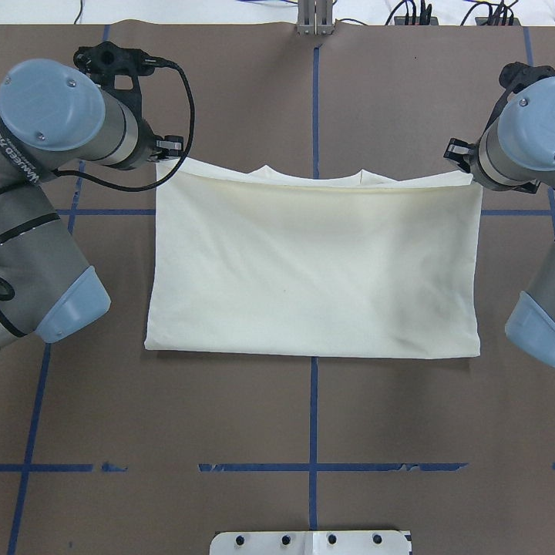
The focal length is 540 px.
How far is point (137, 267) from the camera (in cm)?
86.1
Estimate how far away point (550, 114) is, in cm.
44.4
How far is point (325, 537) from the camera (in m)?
0.712
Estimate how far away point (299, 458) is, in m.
0.761
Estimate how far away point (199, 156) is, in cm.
93.6
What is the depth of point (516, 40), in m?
1.031
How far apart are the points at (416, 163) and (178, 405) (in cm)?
55.5
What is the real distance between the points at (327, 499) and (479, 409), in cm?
25.5
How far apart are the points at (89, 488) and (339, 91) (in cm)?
76.0
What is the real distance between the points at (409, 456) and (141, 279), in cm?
49.0
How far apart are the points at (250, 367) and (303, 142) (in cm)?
40.2
